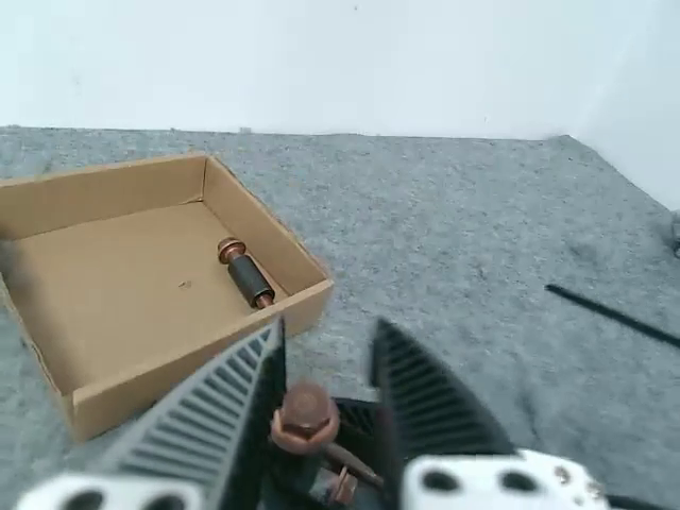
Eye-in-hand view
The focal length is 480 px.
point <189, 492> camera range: 7.1 cm
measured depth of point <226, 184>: 37.5 cm
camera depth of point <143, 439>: 8.2 cm
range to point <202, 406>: 8.9 cm
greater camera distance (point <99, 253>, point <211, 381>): point <99, 253>
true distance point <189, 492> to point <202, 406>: 2.0 cm
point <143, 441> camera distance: 8.1 cm
